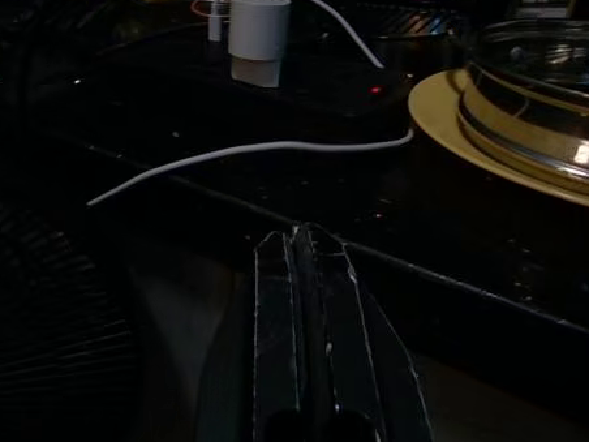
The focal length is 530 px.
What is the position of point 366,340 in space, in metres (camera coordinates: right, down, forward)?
(0.010, 0.017, 0.076)

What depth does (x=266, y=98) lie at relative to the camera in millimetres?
305

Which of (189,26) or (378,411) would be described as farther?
(189,26)

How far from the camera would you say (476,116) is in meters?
0.291

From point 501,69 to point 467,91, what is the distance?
0.037 m

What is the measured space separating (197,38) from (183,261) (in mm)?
174

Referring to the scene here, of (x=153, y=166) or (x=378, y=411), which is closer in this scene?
(x=378, y=411)

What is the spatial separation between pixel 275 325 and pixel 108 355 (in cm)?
28.8

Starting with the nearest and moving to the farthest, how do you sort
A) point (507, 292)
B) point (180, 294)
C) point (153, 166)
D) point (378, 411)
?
point (378, 411) → point (507, 292) → point (153, 166) → point (180, 294)

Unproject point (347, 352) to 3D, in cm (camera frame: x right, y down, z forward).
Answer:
(0.7, 1.8, 7.4)

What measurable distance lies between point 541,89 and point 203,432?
0.240 metres

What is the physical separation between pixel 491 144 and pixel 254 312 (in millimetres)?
230

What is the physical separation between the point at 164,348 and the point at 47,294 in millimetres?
107

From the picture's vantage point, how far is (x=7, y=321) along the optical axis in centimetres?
31.8

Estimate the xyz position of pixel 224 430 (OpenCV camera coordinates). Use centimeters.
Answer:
(-0.9, 2.6, 6.8)

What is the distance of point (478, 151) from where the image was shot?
0.284 metres

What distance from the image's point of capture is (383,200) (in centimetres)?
26.2

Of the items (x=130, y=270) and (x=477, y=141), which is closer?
(x=477, y=141)

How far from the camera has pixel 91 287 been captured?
12.58 inches

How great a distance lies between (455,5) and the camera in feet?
1.556

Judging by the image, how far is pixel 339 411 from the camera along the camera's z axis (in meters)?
0.068

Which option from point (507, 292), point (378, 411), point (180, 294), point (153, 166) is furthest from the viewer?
point (180, 294)

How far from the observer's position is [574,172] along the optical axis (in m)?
0.253
